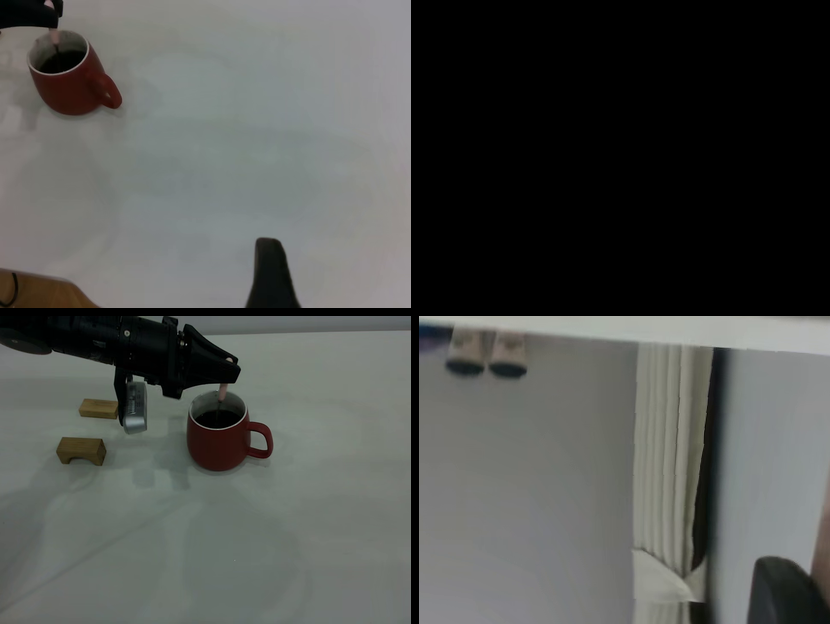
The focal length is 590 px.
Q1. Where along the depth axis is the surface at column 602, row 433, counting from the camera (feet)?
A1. 5.2 feet.

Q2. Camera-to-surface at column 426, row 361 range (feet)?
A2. 4.9 feet.

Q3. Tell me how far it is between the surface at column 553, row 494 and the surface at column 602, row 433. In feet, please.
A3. 0.7 feet.

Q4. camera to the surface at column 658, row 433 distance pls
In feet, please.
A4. 4.6 feet.

